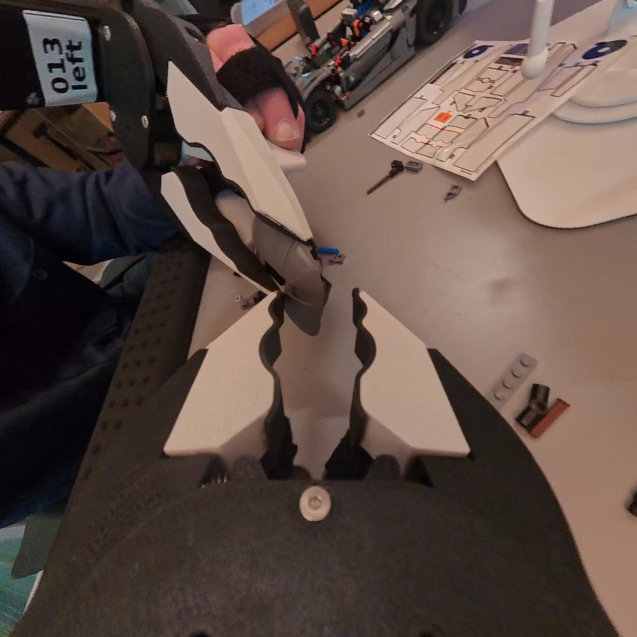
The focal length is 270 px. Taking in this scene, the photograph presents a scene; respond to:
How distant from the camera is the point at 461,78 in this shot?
277 millimetres

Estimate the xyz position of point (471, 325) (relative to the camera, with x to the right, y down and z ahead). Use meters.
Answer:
(0.101, 0.005, 0.176)

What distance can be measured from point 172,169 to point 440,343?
19.9 centimetres

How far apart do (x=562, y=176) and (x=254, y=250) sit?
219 mm

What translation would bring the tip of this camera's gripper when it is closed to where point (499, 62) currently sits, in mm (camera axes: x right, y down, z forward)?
(176, -234, 107)

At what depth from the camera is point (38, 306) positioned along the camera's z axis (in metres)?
0.333

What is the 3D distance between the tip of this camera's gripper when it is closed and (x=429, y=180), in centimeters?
17.7

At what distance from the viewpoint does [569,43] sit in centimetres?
22.8

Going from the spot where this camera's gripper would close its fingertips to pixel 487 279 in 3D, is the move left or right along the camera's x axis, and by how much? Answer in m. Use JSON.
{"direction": "right", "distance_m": 0.116}

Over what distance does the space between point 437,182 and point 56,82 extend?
264 mm

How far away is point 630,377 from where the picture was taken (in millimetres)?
133

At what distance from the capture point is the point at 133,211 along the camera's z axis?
35.9 centimetres

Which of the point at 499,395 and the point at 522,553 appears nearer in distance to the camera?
the point at 522,553

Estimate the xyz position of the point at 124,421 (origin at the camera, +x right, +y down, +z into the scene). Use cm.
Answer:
(-19.2, 10.2, 26.5)

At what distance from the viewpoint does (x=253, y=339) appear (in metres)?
0.096

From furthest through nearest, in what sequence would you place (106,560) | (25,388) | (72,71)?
1. (25,388)
2. (72,71)
3. (106,560)

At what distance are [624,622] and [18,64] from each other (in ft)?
1.156

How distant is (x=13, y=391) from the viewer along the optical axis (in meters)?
0.305

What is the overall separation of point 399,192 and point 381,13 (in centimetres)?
24.8

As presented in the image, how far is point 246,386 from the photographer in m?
0.078

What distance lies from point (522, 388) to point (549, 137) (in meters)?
0.195

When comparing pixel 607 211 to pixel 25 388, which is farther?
pixel 25 388

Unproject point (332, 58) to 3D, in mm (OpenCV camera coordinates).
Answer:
(20, -362, 372)

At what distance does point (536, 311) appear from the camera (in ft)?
0.535

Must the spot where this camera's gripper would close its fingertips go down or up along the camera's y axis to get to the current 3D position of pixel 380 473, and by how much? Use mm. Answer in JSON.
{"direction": "down", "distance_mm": 48}

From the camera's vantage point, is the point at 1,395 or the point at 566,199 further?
the point at 1,395

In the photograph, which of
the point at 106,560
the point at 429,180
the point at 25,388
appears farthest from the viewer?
the point at 25,388
